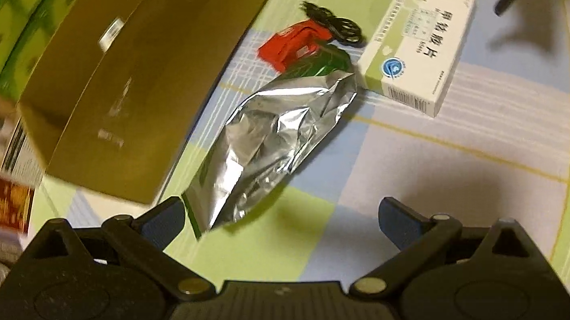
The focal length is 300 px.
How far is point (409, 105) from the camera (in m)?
0.22
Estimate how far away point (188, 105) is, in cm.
30.0
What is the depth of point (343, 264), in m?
0.20
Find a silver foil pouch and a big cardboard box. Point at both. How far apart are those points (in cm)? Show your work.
Silver foil pouch: pixel (273, 129), depth ≈ 22.6 cm
Big cardboard box: pixel (107, 120), depth ≈ 22.6 cm
Offset across the image ≈ 14.2 cm
Depth offset = 22.6 - 22.6 = 0.0 cm
Straight-line distance = √(offset across the image² + depth offset²) = √(14.2² + 0.0²) = 14.2 cm
